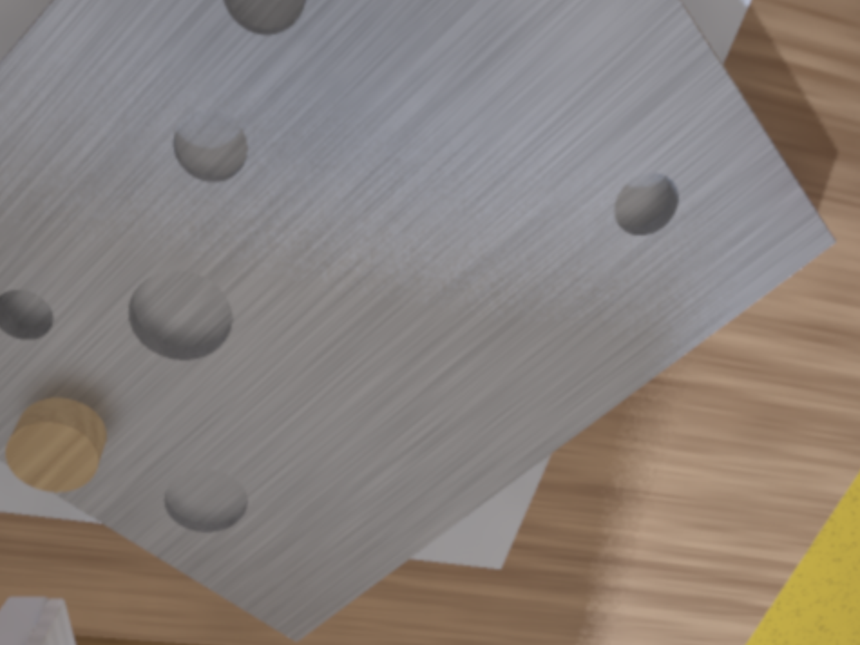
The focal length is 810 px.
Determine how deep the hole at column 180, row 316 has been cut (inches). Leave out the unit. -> 0.3
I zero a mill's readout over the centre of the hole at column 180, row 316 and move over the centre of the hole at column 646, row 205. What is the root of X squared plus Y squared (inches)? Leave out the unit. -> 5.0
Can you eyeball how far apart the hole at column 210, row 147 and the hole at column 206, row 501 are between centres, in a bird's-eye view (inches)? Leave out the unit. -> 4.4
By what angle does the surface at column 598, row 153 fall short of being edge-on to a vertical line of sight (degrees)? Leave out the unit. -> 90
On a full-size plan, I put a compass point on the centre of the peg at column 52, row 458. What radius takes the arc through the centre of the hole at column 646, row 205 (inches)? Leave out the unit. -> 6.8
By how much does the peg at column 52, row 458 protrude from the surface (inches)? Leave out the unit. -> 0.5
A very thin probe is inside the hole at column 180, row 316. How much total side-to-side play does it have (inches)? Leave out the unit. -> 1.1
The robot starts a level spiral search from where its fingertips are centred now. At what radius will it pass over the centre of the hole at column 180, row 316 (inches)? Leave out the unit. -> 2.2
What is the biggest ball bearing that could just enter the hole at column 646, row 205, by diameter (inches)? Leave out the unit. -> 0.7
